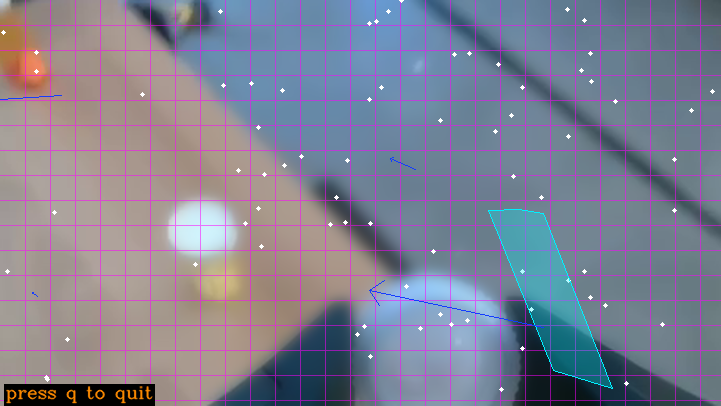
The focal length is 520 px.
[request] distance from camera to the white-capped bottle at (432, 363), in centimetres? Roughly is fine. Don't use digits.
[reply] Nine centimetres
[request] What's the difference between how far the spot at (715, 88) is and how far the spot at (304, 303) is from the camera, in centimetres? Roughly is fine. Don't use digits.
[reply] One hundred sixty-eight centimetres
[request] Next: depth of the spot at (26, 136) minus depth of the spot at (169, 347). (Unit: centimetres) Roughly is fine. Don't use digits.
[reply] Five centimetres
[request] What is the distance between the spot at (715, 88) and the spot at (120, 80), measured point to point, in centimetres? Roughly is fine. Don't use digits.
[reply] Two hundred twenty-five centimetres
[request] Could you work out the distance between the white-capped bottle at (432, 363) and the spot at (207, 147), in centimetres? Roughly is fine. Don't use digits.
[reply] Twenty-five centimetres
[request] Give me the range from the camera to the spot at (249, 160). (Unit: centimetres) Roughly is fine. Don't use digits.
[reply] Thirty-one centimetres
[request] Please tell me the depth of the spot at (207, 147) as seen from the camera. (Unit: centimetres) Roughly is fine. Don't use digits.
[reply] Thirty-one centimetres
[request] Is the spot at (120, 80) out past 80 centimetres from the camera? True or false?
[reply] False
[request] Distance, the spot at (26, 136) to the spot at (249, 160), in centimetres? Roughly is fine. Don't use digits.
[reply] Thirteen centimetres
